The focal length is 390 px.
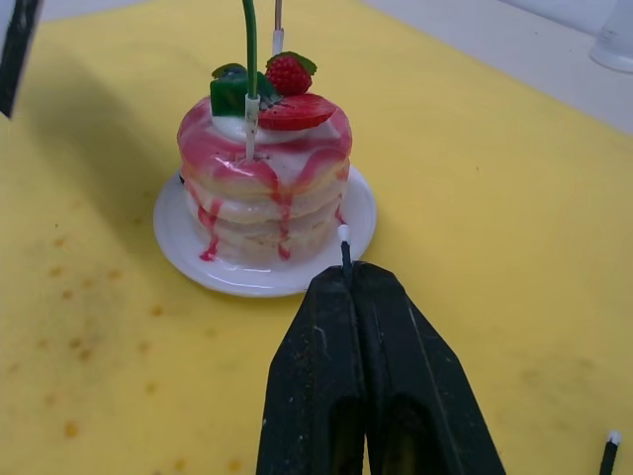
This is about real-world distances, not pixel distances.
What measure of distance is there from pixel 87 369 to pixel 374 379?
14.8cm

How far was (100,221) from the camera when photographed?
21.7 centimetres

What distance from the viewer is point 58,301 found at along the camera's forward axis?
0.595 ft

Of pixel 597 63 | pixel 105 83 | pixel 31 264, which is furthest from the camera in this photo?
pixel 597 63

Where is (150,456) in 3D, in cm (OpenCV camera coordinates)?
(-6.1, 8.2, 14.3)

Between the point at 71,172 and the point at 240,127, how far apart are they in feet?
0.497

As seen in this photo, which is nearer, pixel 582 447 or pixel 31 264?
pixel 582 447

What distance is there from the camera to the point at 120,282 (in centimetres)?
19.1

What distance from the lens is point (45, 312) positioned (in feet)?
0.581

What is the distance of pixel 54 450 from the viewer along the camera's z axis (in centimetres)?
14.2

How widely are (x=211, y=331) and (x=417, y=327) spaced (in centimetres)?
13.0

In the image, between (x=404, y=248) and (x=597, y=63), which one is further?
(x=597, y=63)

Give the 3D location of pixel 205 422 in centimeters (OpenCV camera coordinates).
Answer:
(-4.3, 7.3, 15.1)

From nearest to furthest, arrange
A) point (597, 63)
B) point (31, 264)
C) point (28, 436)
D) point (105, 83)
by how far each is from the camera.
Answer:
1. point (28, 436)
2. point (31, 264)
3. point (105, 83)
4. point (597, 63)

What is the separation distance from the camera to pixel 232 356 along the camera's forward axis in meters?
0.170

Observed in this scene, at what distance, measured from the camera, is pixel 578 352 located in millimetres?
177

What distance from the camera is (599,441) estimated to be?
5.96 inches

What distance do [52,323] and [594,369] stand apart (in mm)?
245

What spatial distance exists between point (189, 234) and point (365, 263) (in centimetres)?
12.9

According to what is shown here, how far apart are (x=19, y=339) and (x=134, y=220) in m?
0.079

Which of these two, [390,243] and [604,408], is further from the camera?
[390,243]

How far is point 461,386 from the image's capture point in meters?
0.061

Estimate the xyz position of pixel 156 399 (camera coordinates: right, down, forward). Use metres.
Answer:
(-0.064, 0.066, 0.156)
